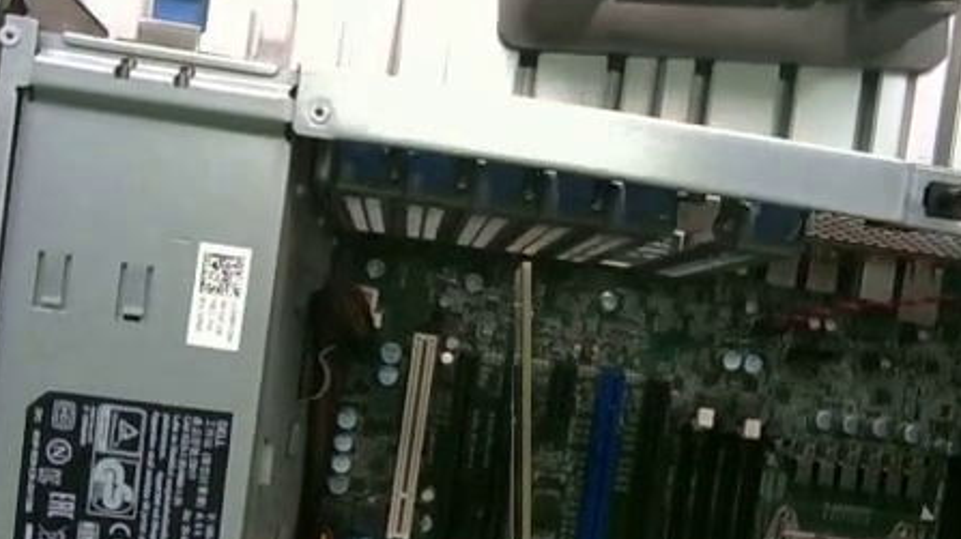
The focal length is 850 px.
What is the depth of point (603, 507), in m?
0.359
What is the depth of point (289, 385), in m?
0.272
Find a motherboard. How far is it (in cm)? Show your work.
Pixel: (740, 434)
Edges: (327, 448), (938, 500)
Span in pixels = sqrt((938 - 327)^2 + (500 - 448)^2) = 613 px
Physical span ≈ 27.3 cm
Depth = focal length * physical span / span in pixels = 850 * 27.3 / 613 = 37.9 cm
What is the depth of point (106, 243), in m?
0.207
